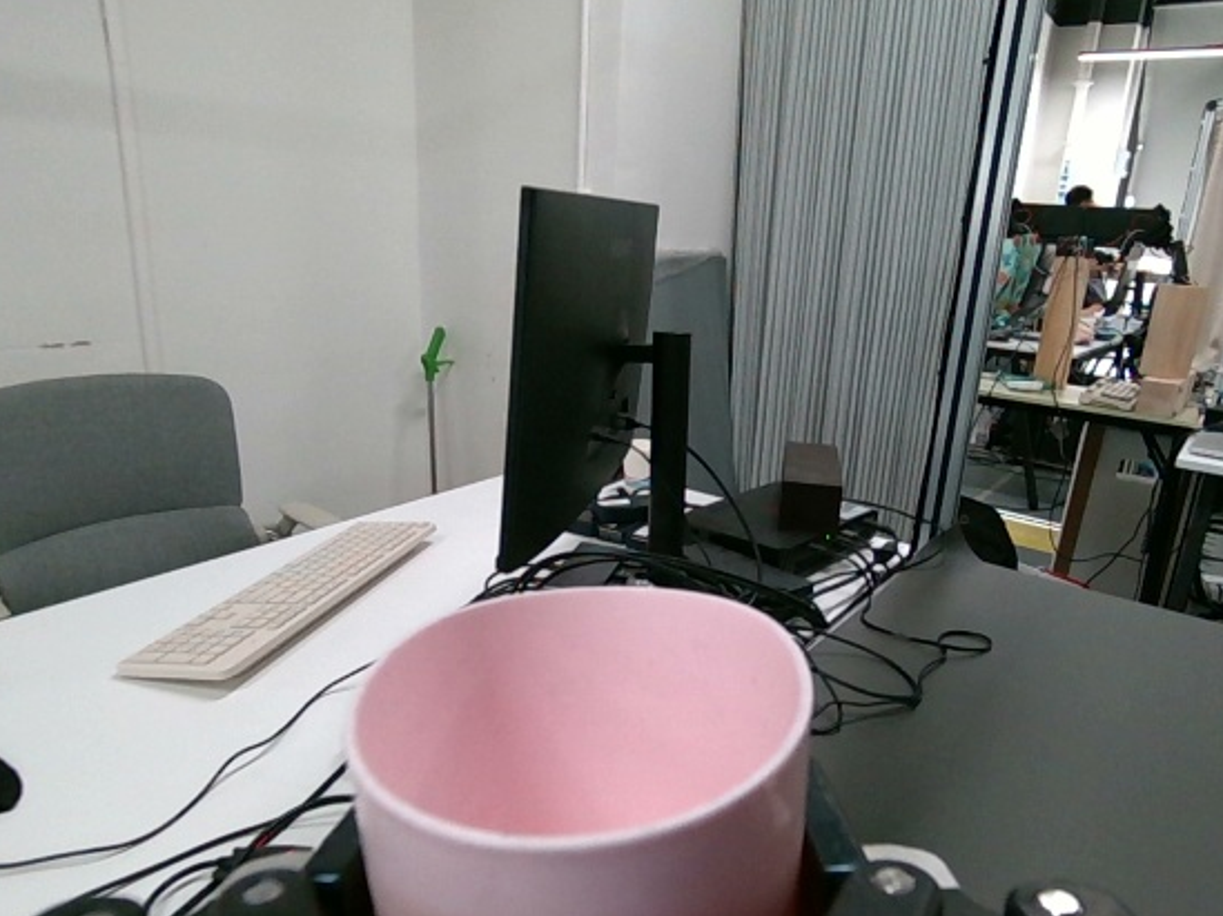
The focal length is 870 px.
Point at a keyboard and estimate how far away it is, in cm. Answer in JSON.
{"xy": [277, 598], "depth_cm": 97.4}
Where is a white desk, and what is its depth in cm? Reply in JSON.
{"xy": [74, 743], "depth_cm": 72.5}
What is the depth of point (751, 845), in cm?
10.2
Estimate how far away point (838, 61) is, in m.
2.325
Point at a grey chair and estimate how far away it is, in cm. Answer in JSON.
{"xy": [85, 482], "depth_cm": 150.3}
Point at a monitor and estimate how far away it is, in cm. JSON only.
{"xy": [582, 373], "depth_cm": 84.0}
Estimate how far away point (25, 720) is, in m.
0.753
